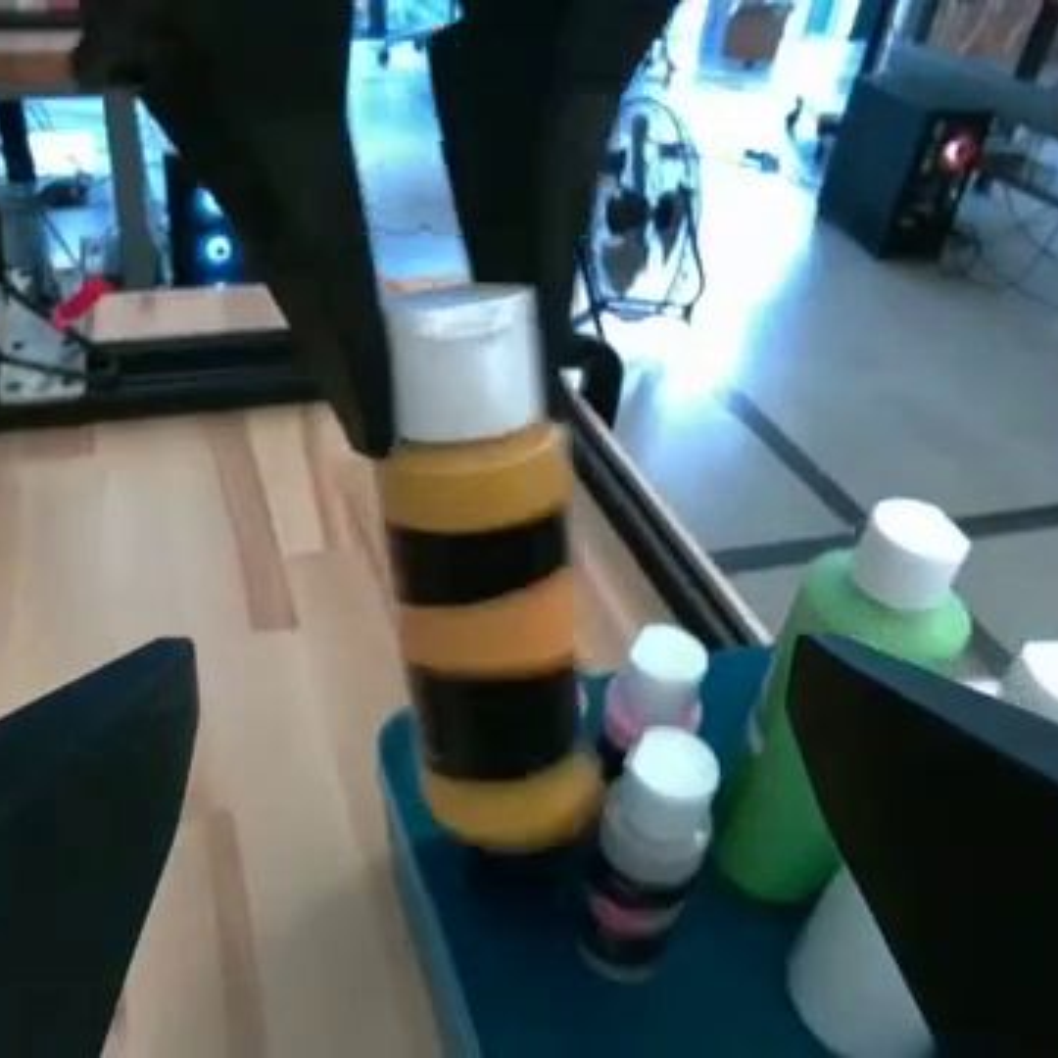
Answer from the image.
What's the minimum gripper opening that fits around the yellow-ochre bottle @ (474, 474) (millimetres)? About 29 mm.
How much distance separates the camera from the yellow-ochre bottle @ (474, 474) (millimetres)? About 149 mm.
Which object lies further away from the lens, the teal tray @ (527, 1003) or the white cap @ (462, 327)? The teal tray.
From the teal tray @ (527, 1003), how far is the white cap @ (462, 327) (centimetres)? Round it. About 26 cm.
